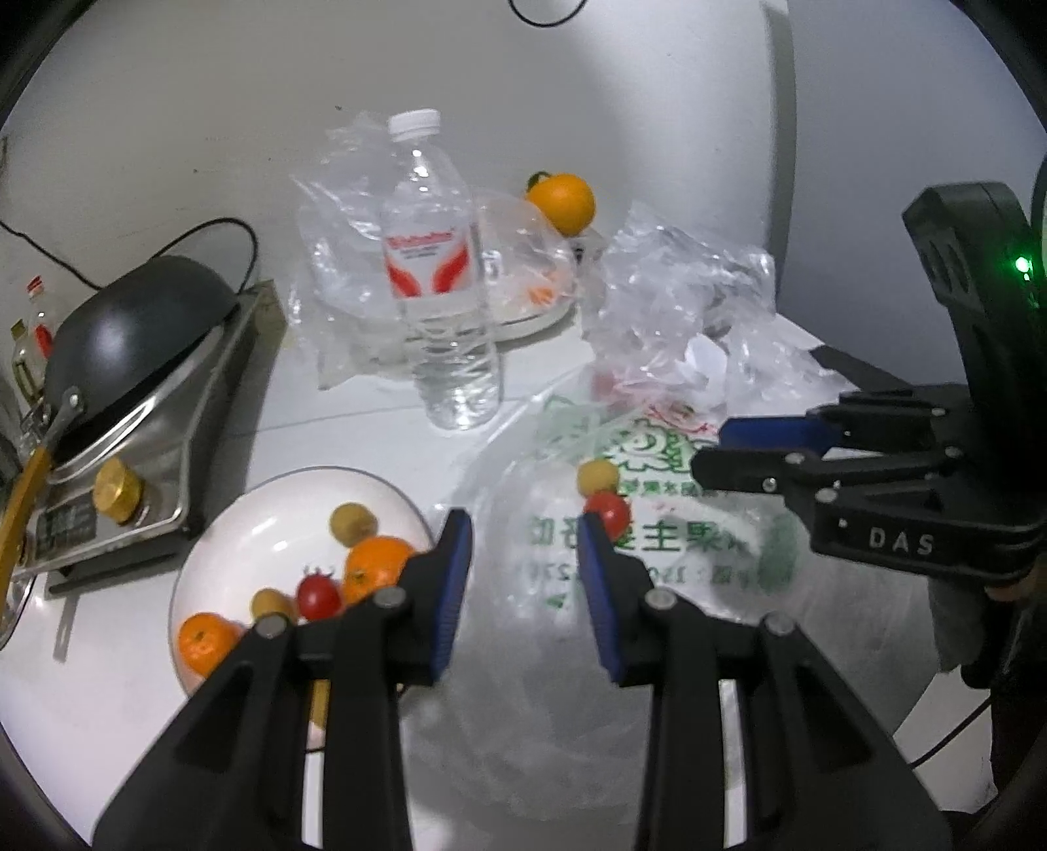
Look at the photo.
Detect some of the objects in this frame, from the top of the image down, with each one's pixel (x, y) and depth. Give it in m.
orange fruit: [567, 201], 0.461 m
clear plastic water bottle: [432, 249], 0.217 m
clear plastic bag: [341, 310], 0.314 m
clear plastic bag: [673, 313], 0.264 m
white plate: [515, 329], 0.370 m
red cherry tomato: [614, 511], 0.208 m
white plate: [278, 529], 0.222 m
orange fruit: [374, 563], 0.166 m
red cherry tomato: [318, 597], 0.168 m
clear plastic bag: [525, 718], 0.143 m

